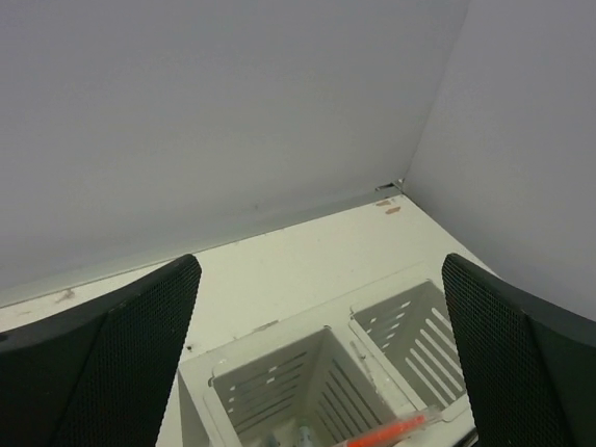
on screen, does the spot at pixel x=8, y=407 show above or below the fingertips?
The spot at pixel x=8, y=407 appears below the fingertips in the photo.
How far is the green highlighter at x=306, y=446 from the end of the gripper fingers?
I'd put it at 12.1 cm.
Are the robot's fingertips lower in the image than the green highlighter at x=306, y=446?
No.
